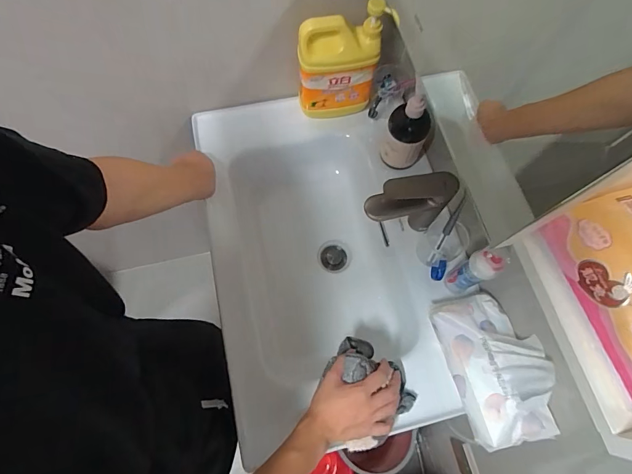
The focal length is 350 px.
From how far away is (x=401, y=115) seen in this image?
2.090 ft

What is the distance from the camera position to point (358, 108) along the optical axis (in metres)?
0.77

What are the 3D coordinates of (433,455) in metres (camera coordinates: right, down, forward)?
(0.400, 0.744, 1.208)

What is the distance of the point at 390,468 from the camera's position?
3.515ft

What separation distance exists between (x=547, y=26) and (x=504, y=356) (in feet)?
3.23

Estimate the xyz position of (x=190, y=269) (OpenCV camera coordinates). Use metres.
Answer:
(-0.594, 0.155, 1.672)

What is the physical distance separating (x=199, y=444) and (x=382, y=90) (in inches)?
28.47

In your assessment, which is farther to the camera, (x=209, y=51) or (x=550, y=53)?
(x=550, y=53)

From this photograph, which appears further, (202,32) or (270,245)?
(270,245)

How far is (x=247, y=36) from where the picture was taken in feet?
2.27

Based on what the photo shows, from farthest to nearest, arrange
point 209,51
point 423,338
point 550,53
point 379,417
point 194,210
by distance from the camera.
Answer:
point 550,53 > point 194,210 > point 209,51 > point 423,338 > point 379,417

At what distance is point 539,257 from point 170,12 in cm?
70.1

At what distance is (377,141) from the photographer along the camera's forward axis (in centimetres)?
77.5

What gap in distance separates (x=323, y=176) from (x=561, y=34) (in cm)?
84.4

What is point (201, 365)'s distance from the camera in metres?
0.68

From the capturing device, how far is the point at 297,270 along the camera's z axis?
816 millimetres

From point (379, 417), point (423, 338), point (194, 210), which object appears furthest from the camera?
point (194, 210)

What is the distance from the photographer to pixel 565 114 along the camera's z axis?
642mm

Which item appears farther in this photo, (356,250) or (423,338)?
(356,250)

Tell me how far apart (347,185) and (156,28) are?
1.588 feet

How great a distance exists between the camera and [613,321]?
256 millimetres

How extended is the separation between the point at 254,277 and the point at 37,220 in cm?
52.4

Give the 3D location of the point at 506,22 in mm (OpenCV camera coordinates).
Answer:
(545, -613, 1013)
